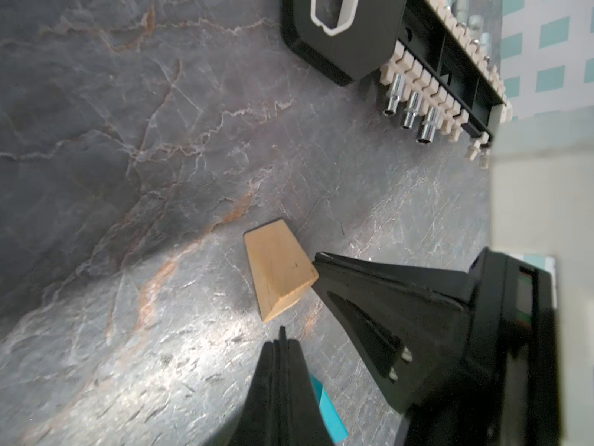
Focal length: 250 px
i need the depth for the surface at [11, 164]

I'd say 8.0 cm.

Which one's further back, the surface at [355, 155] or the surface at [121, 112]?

The farther one is the surface at [355, 155].

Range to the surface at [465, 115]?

23.6 cm or so.

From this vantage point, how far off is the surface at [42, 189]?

Roughly 8.6 cm from the viewpoint.

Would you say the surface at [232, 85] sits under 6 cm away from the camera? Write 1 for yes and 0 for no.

0

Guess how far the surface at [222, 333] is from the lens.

Looks like 14.2 cm.

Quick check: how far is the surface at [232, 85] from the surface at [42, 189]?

9.4 cm

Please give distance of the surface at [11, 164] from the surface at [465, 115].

Roughly 30.6 cm in a straight line.

